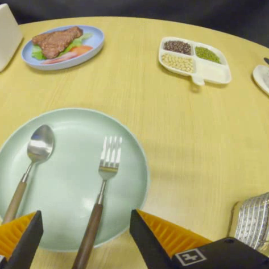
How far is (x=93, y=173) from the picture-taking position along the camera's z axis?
222 mm

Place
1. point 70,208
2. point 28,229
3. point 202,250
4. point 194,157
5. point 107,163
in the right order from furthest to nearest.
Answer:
point 194,157 > point 107,163 > point 70,208 > point 28,229 > point 202,250

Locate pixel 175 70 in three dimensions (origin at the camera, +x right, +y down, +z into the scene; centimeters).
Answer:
(8.6, -13.9, 33.3)

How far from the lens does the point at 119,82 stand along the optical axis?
12.80 inches

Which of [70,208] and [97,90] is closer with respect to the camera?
[70,208]

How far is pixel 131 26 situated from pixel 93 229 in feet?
1.92

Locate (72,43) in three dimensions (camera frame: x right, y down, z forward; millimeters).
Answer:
(-137, -254, 372)

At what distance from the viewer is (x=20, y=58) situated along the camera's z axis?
37.0 cm

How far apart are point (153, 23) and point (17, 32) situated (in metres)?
0.42

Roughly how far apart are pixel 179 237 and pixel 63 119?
224 millimetres

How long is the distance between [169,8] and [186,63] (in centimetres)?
46.4

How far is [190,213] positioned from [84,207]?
13.3cm

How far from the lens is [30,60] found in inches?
13.29

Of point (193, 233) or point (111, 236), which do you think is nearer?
point (193, 233)

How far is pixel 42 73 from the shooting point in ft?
1.09

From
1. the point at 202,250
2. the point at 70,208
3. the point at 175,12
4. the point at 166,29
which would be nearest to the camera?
the point at 202,250

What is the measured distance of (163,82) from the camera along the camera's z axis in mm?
332

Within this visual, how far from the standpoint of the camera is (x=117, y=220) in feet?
0.61

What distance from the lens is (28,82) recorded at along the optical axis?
31.6cm

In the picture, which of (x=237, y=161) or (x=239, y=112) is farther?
(x=239, y=112)

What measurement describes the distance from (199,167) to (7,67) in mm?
483

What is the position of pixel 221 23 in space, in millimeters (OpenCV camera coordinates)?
(431, -539, 586)

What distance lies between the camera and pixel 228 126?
28.6cm
